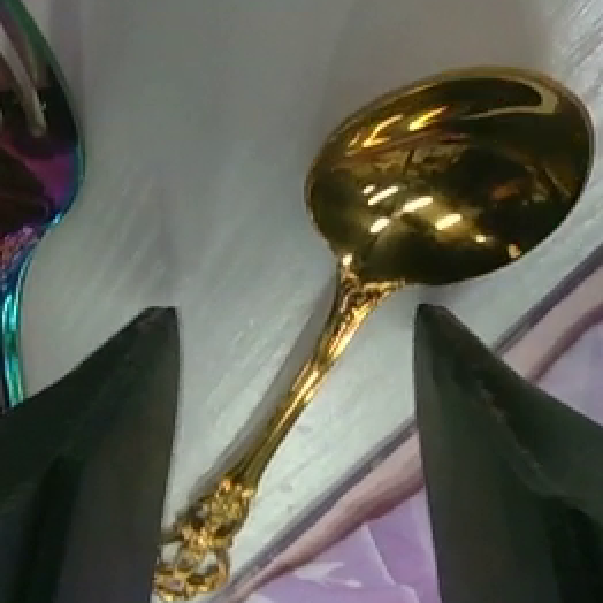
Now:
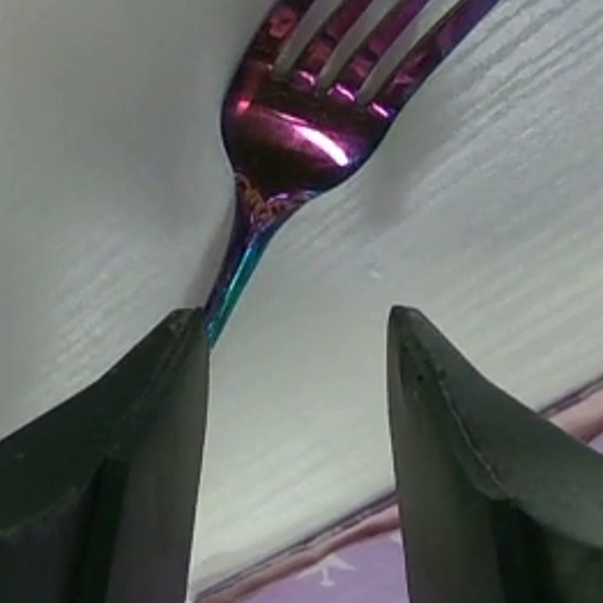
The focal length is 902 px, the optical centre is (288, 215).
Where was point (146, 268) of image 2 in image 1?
out of view
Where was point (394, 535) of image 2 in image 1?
[302, 571]
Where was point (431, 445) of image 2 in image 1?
on the gripper
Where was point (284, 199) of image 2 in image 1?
[17, 237]
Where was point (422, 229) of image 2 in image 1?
[168, 247]
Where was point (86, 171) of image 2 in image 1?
out of view
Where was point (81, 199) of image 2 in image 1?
out of view
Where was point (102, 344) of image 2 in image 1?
out of view
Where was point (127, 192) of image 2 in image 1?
out of view
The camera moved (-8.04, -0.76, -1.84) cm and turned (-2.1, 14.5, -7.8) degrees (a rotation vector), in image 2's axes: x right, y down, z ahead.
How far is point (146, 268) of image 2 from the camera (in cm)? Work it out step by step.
Match in image 1: out of view, so can't triangulate
Estimated depth ≈ 16.5 cm
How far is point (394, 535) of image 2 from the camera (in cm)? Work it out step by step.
Match in image 1: (302, 571)
Lens distortion: small
Without the rotation = (302, 571) rotated by (2.1, -14.5, 7.8) degrees = (24, 528)
Parallax in x = 24 - 394 = -370 px
Pixels from centre = 24 - 288 = -264 px
Depth = (focal length · move right - pixels from centre · move ahead) / parallax = (902 · (-8.04) - (-264) · (-1.84)) / (-370) = (-7252.08 - 485.76) / (-370) = -7737.84 / (-370) = 20.9 cm
